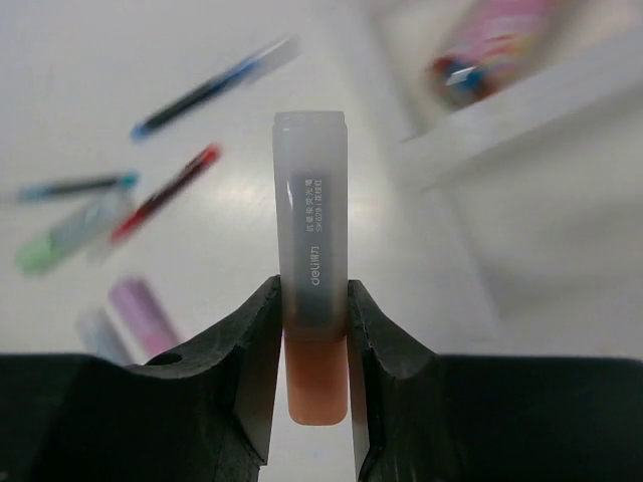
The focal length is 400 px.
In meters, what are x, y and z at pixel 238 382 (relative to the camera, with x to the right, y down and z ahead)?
(-0.017, 0.027, 0.073)

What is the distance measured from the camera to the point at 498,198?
0.789 feet

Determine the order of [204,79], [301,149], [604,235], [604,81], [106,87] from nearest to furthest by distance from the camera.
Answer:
[301,149] < [604,81] < [604,235] < [204,79] < [106,87]

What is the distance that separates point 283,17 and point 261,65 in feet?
0.12

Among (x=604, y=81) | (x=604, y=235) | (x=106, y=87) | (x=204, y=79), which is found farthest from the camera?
(x=106, y=87)

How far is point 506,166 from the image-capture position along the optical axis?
0.24 m

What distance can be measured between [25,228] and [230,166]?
0.20m

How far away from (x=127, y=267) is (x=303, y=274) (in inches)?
9.84

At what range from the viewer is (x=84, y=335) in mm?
332

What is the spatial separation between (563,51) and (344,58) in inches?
5.43

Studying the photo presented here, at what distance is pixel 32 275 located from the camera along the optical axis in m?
0.34

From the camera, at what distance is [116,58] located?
31.4 centimetres

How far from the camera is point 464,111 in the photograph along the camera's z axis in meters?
0.18

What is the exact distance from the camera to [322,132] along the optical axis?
0.11 metres

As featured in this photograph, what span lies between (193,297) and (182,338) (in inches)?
1.38

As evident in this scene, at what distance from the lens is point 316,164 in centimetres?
11.5

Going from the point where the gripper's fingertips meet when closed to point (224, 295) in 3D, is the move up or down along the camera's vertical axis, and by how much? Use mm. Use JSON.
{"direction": "down", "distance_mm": 25}

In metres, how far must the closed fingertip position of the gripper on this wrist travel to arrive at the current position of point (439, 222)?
0.10

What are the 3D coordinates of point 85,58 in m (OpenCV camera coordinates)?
(-0.201, -0.148, 0.321)

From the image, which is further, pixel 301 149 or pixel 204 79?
pixel 204 79

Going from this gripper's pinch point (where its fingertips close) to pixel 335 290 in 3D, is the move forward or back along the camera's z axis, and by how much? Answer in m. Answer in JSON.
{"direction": "back", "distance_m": 0.022}

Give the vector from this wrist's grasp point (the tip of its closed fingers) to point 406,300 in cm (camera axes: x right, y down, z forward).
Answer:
(5.8, 2.4, 12.0)

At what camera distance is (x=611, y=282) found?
0.760 ft

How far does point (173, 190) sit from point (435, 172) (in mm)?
203

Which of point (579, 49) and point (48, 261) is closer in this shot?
point (579, 49)

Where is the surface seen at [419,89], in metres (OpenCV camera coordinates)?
(0.058, -0.097, 0.258)

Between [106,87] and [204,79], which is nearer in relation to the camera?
[204,79]
